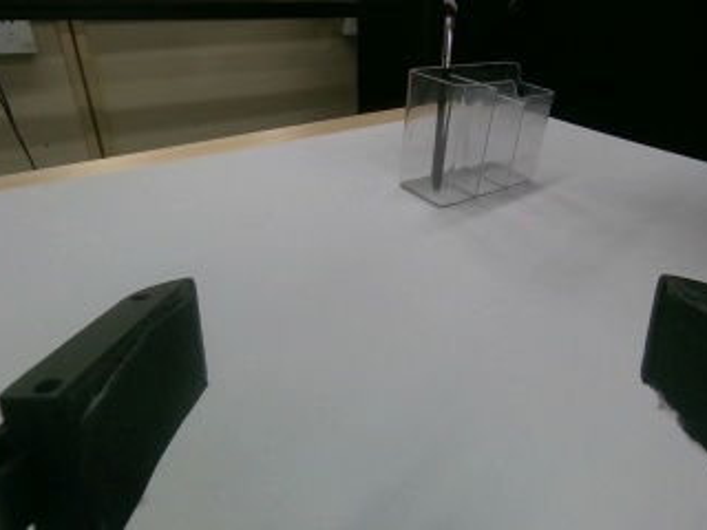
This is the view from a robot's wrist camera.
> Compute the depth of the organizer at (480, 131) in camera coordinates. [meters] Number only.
0.380
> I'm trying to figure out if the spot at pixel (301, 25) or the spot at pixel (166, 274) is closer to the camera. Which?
spot at pixel (166, 274)
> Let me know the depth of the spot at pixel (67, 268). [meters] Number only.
0.303
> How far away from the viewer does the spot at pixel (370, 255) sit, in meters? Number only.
0.333
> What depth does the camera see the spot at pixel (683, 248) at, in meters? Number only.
0.361
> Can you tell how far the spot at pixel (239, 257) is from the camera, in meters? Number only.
0.323
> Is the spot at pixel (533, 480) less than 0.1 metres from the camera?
no
